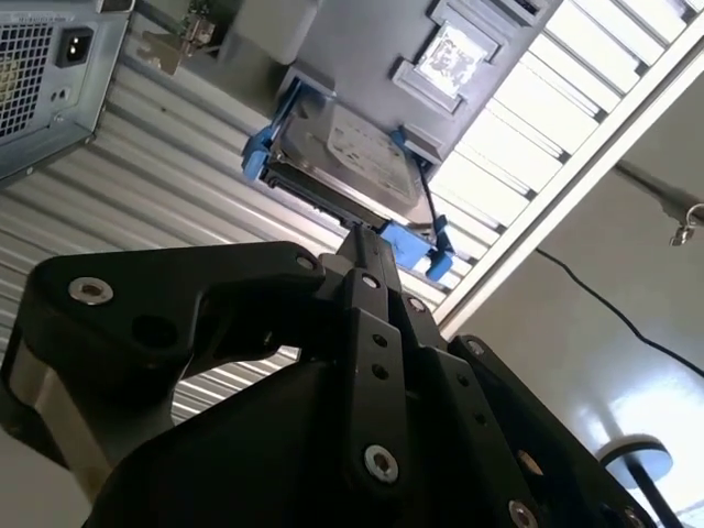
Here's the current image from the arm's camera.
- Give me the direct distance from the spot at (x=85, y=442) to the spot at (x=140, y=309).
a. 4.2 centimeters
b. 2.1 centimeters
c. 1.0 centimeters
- b
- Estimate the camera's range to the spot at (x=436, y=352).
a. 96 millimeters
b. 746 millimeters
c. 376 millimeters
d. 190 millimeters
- a
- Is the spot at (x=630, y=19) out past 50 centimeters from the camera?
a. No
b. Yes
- a
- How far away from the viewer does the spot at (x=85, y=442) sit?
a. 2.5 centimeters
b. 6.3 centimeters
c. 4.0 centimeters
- b
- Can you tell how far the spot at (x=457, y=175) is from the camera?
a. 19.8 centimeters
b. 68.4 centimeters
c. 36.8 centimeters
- c
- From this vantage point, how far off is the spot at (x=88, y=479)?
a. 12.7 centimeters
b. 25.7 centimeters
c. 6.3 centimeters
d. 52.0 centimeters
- c
